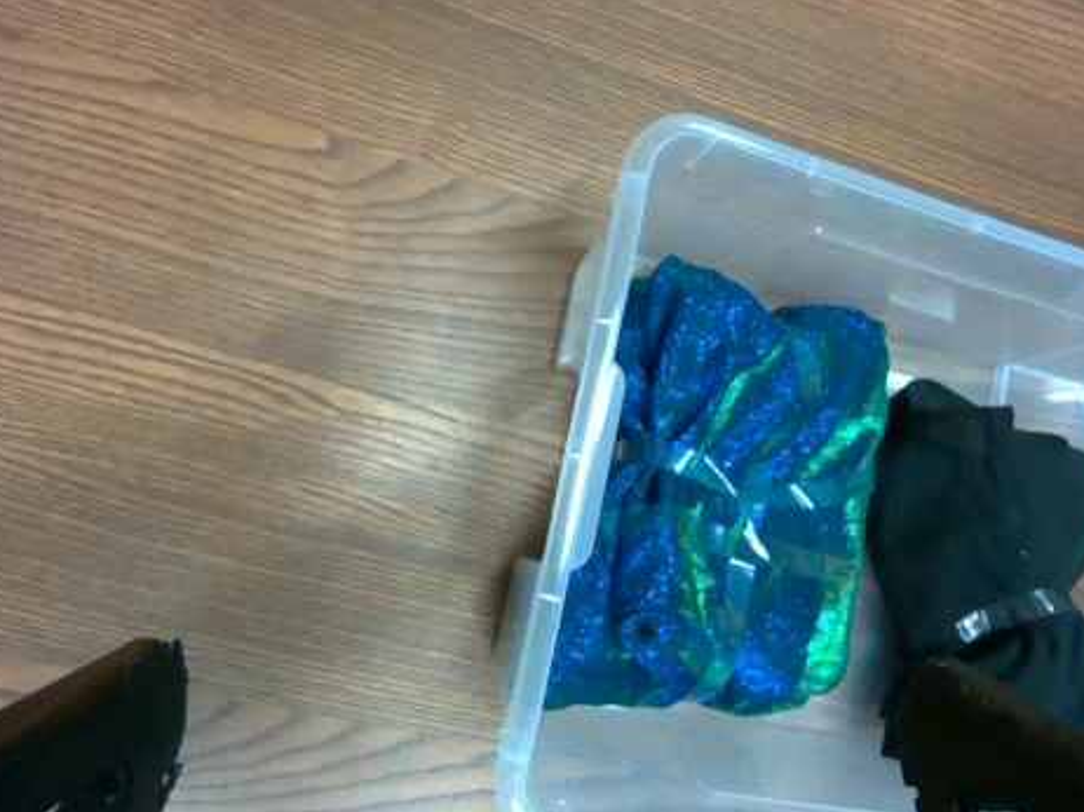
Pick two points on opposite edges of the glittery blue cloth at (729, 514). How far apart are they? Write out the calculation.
Real size ≈ 18.7 cm
Opposite edges: (691, 701), (771, 312)
Size in pixels = √((771 - 691)² + (701 - 312)²) = 397 px
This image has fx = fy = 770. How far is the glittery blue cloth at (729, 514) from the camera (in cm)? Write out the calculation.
Distance from the camera = focal length × real size / size in pixels = 770 × 18.7 / 397 = 36.3 cm
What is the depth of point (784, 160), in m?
0.299
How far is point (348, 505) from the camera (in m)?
0.385
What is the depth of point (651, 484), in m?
0.347
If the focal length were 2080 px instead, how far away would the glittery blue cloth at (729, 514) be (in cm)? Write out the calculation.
Distance from the camera = focal length × real size / size in pixels = 2080 × 18.7 / 397 = 98.0 cm
